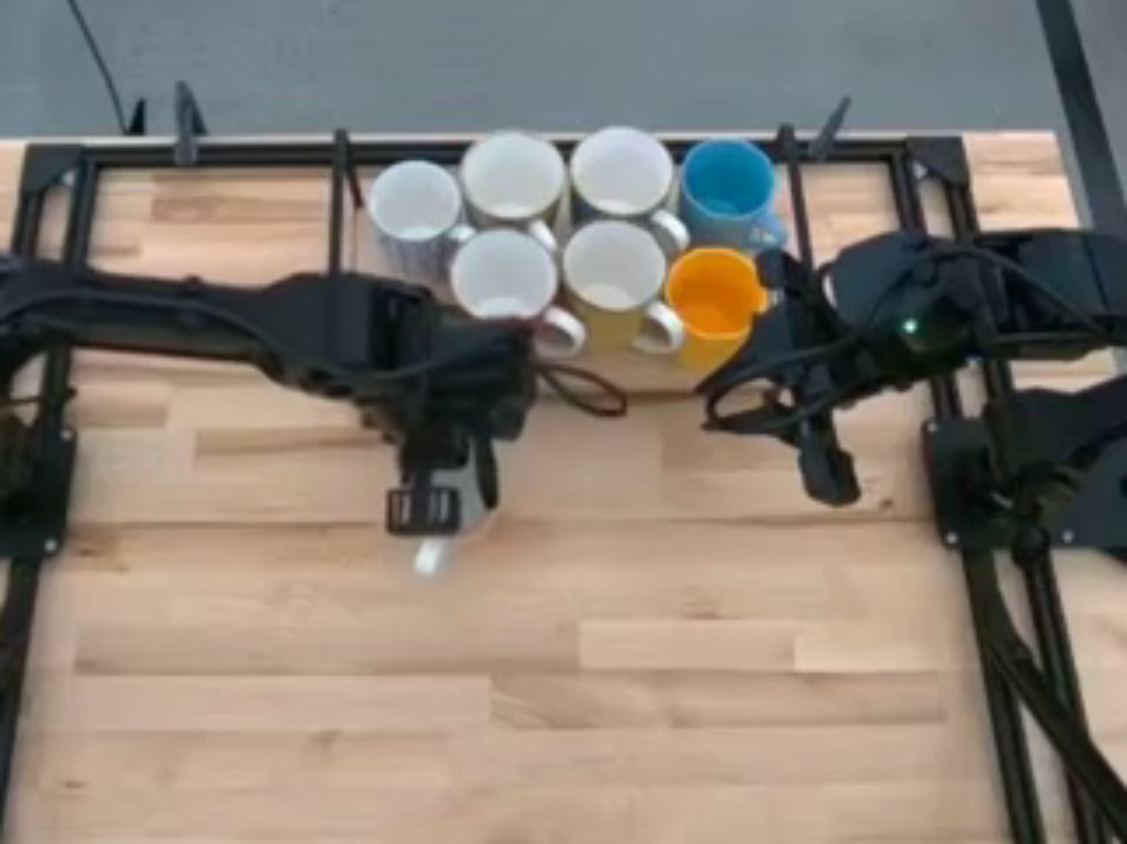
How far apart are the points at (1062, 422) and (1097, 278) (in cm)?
26.9
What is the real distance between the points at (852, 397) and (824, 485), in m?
0.07
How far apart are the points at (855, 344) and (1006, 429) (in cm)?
26.9
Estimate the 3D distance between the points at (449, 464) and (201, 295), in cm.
25.0
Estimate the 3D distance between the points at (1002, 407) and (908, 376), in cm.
25.0
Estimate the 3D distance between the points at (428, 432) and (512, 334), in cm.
12.1
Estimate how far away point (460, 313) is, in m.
0.87
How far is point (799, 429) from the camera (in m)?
0.76
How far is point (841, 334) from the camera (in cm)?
73.2
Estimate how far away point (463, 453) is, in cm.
85.9
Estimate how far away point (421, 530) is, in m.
0.81
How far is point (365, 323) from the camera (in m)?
0.70
